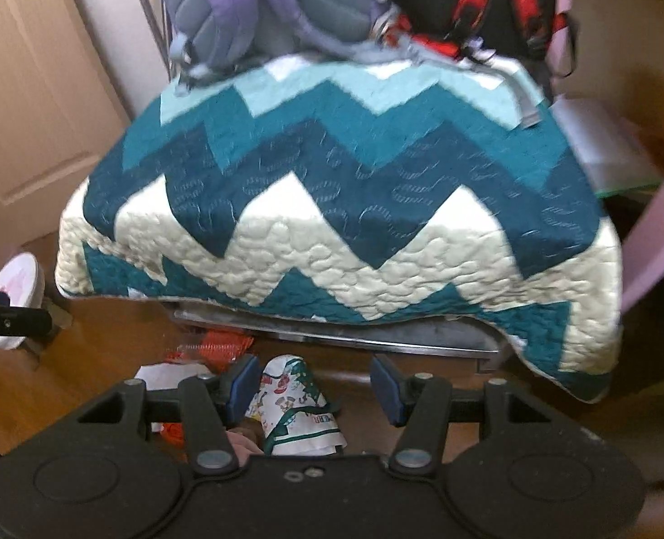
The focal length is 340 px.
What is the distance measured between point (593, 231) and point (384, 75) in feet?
1.07

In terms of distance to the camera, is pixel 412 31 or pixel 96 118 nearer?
pixel 412 31

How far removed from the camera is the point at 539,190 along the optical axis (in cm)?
25.8

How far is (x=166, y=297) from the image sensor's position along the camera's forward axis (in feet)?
1.50

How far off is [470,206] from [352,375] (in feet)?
1.29

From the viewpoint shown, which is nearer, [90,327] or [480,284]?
[480,284]

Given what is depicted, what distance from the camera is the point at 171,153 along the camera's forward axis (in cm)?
35.1

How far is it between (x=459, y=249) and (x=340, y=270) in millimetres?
109

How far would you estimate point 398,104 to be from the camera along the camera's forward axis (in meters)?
0.35

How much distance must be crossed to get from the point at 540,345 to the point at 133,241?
1.598 ft

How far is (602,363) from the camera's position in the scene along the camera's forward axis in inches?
11.41

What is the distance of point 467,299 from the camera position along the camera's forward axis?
1.059 ft

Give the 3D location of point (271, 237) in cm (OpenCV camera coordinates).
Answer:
(-5.2, -2.8, 29.1)

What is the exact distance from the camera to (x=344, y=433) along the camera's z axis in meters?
0.51

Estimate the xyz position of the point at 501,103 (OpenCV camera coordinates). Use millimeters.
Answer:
(209, -204, 342)

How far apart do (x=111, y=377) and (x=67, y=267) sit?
1.172 ft

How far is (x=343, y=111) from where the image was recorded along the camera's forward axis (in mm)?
353

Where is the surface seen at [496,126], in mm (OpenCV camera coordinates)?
(182, -158, 316)

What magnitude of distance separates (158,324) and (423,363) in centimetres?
55.3

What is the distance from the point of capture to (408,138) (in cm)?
31.2

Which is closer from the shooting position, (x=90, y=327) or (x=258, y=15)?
(x=258, y=15)

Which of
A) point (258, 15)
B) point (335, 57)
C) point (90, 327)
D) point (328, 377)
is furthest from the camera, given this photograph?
point (90, 327)

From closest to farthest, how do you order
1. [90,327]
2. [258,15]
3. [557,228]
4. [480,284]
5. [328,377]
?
1. [557,228]
2. [480,284]
3. [258,15]
4. [328,377]
5. [90,327]
